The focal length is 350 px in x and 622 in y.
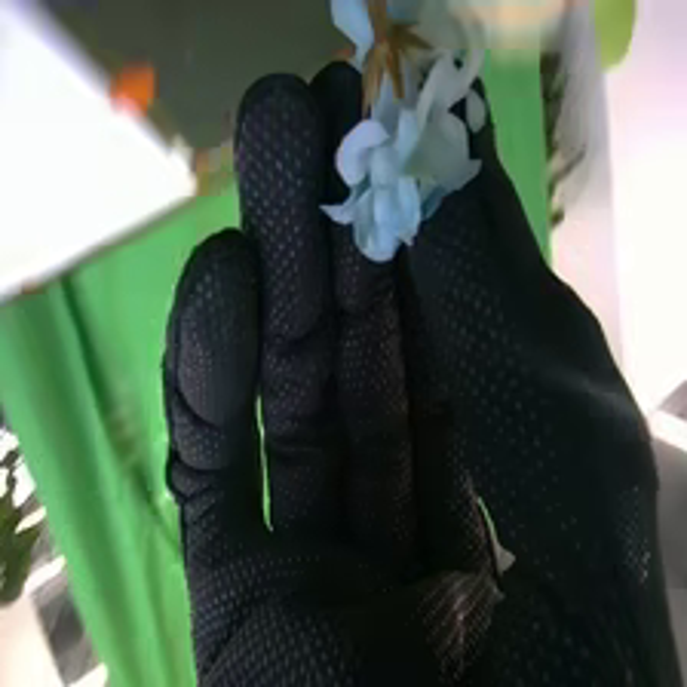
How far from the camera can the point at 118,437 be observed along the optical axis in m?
1.132

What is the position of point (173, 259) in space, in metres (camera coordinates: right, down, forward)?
(-0.574, -0.153, 1.143)

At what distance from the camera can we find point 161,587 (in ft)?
3.962

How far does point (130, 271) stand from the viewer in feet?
3.636

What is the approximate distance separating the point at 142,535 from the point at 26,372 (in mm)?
445

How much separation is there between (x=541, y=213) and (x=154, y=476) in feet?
4.981

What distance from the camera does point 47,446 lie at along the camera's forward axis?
107.7 centimetres

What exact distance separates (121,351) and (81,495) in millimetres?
295

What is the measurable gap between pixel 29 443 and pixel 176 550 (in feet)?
1.554

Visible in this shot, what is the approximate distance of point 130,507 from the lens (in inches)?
45.79

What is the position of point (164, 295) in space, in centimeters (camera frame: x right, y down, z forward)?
(-60.4, -8.4, 114.1)

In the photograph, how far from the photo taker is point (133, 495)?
1.162 meters

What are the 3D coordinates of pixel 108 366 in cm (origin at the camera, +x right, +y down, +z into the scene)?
(-76.7, 4.6, 110.8)

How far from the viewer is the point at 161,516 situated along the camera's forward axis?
119.4 centimetres

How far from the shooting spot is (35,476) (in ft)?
3.513

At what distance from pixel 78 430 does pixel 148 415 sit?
0.206m

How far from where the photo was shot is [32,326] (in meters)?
1.050
